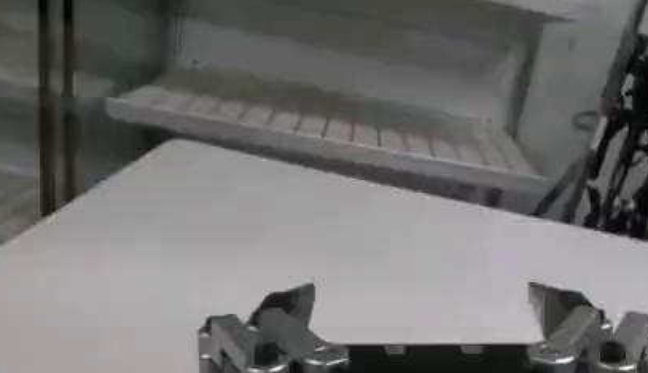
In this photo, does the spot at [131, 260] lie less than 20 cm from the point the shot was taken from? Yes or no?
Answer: no
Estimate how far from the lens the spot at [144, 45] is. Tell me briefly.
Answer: It's 123.5 cm away.
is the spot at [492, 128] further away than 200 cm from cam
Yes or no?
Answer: no
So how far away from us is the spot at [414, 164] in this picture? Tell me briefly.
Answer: The spot at [414, 164] sits about 106.5 cm away.
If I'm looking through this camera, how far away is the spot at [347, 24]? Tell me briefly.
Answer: About 133.2 cm.
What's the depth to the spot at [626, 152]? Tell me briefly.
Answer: I'd estimate 114.3 cm.
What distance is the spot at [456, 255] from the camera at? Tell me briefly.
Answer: The camera is 58.0 cm from the spot at [456, 255].
